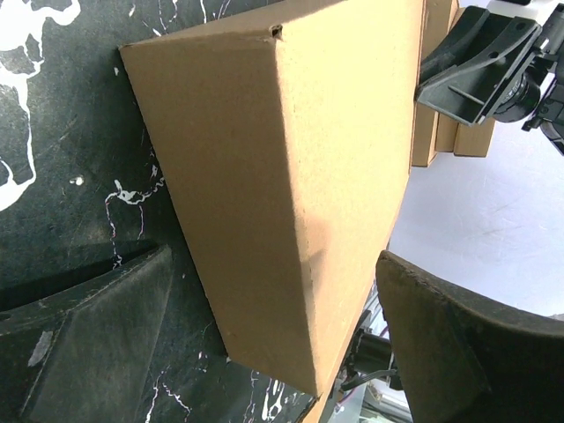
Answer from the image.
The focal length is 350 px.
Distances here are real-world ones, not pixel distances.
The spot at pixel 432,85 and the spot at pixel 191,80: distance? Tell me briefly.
They're about 27.9cm apart.

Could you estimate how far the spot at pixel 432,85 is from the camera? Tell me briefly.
It's about 31.3cm away.

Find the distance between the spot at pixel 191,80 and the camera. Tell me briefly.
Estimated at 10.5cm.

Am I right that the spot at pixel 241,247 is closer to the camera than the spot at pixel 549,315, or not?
Yes

